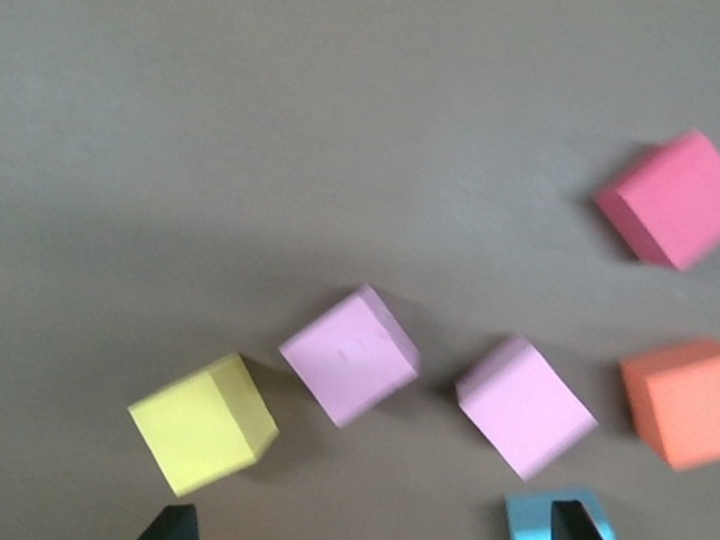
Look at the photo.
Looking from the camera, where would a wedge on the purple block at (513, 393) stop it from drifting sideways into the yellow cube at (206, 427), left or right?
left

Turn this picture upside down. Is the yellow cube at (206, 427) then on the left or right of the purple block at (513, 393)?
right

